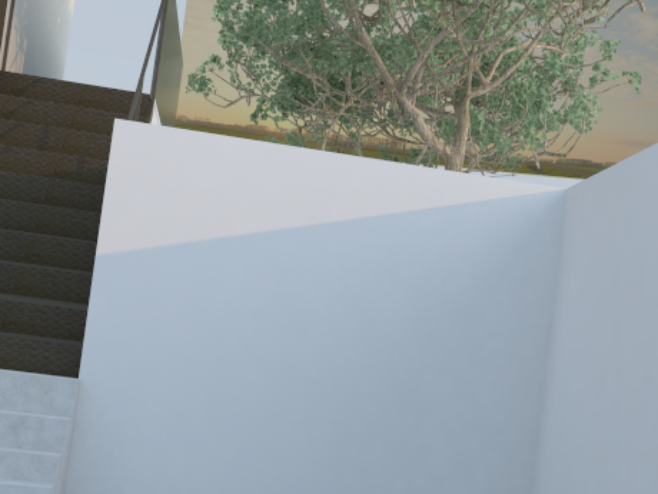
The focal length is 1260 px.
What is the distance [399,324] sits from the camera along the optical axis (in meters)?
7.52

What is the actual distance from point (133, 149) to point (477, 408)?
252cm

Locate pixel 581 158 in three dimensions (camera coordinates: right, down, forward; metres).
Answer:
(4.21, -1.48, 20.93)

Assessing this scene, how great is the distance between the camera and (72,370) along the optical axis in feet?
24.6

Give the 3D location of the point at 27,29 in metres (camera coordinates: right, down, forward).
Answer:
(-2.49, -1.80, 10.94)

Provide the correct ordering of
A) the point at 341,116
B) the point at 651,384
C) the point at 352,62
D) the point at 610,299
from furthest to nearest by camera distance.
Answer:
the point at 341,116 → the point at 352,62 → the point at 610,299 → the point at 651,384

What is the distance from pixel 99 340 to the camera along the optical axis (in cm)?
737

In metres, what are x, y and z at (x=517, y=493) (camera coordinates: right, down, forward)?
(1.13, 1.49, 7.49)

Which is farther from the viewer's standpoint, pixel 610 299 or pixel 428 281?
pixel 428 281

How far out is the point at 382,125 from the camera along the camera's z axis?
54.4ft

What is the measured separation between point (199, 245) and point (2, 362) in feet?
4.34

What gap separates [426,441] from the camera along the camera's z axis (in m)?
7.47

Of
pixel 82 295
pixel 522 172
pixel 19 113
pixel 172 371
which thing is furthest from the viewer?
pixel 522 172

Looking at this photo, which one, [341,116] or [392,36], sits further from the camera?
[341,116]

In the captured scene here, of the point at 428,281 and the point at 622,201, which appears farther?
the point at 428,281

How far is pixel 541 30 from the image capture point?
354 inches

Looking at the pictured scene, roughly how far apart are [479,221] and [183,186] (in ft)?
5.79

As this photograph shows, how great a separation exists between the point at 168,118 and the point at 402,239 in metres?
5.04

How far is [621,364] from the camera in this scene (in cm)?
612

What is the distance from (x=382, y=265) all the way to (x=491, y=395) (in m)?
1.02

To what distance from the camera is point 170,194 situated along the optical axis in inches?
294

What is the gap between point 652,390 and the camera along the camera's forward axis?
5614 millimetres

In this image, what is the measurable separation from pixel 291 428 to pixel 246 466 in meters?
0.33
